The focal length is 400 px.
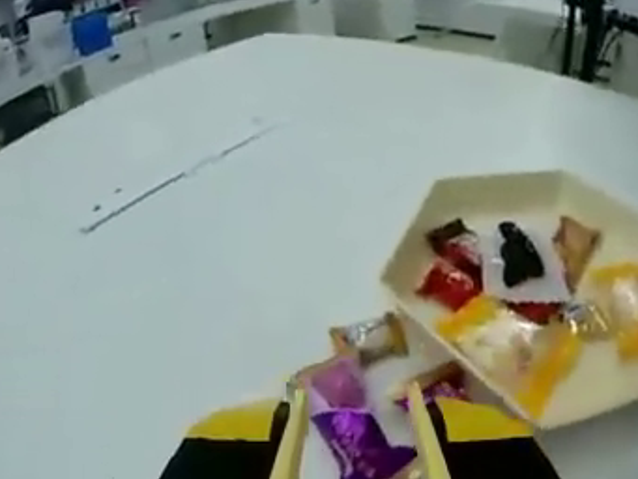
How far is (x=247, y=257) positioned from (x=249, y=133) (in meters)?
0.233

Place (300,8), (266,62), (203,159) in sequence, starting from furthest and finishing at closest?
(300,8) → (266,62) → (203,159)

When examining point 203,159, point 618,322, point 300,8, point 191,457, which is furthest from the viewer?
point 300,8

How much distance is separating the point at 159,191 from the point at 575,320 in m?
0.384

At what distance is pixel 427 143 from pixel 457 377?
0.284m

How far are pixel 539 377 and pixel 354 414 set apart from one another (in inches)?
3.73

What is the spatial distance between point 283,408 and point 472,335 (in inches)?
4.95

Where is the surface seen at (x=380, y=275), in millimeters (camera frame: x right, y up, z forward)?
(33, -20, 211)

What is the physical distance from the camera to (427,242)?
0.835 feet

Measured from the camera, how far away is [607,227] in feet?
0.803

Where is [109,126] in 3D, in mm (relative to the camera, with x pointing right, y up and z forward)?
(-370, 194, 603)

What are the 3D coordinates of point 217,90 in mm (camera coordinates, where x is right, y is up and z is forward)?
(-181, 258, 644)

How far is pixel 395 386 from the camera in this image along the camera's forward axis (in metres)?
0.193

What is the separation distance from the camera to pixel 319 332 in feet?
0.754

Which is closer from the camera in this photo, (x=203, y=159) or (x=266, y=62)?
(x=203, y=159)

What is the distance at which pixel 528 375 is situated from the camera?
0.553 ft

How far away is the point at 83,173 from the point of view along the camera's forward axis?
1.517ft

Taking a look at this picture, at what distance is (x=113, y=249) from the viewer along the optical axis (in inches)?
12.56

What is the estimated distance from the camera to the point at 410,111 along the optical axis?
0.475 m

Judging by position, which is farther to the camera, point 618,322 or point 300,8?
point 300,8

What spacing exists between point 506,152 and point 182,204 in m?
0.329

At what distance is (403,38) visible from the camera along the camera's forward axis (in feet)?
12.889

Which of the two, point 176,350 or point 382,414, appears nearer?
point 382,414
